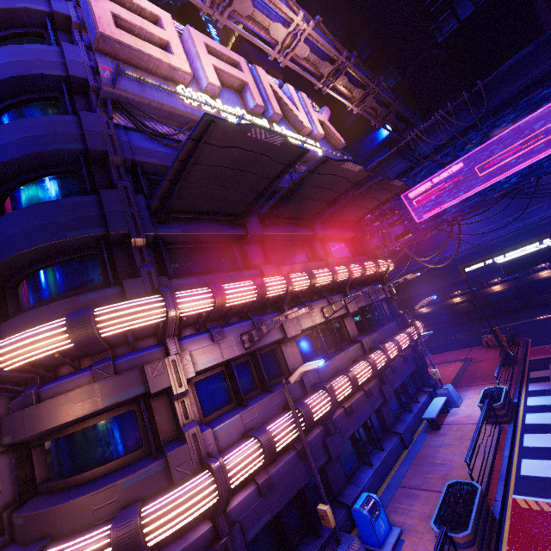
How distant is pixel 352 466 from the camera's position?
11734 millimetres

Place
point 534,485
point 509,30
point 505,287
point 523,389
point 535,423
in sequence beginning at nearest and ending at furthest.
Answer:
point 534,485
point 535,423
point 523,389
point 505,287
point 509,30

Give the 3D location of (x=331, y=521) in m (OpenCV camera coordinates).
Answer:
(1.59, 7.04, 7.89)

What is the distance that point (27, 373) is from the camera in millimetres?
7070

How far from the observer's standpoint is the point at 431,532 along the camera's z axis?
849 cm

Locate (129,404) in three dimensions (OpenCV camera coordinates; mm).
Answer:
(-3944, 3478, 7445)

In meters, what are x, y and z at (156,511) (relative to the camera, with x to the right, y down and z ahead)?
(-2.60, 5.16, 6.02)

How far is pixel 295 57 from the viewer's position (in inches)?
746

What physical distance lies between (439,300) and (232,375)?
42.8m

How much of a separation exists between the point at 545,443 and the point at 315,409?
9250 millimetres

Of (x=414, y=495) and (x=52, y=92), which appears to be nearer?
(x=52, y=92)

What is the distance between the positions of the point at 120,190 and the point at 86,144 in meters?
1.92

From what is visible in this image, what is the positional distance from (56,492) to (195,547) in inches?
148

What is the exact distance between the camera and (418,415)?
1527 centimetres

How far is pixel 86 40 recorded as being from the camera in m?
10.3

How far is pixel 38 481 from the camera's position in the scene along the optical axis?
7.50 meters

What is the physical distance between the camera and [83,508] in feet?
20.7

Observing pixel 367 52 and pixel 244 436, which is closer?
pixel 244 436

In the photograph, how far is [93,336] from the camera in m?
6.66

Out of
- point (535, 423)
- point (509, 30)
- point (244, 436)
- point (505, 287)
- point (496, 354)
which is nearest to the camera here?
point (244, 436)

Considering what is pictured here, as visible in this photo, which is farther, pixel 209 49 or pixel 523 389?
pixel 523 389

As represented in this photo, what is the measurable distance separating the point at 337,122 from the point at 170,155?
7555 cm

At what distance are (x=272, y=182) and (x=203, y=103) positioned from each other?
4393 mm
